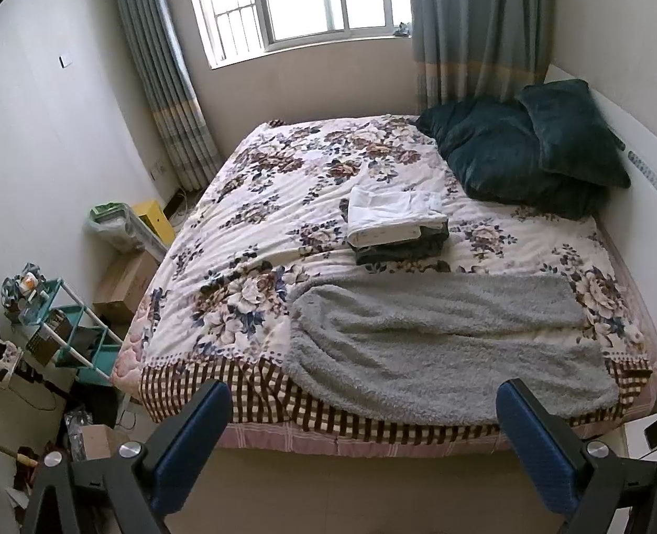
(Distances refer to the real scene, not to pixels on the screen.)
The spot at pixel <320, 437> lies at a distance from the spot at pixel <237, 115> of about 2.414 meters.
The camera's distance to the spot at pixel <416, 22> is greater than its distance to the spot at pixel <131, 391> by 0.608 meters.
The spot at pixel <520, 501> has a depth from the camera of 0.897 meters.
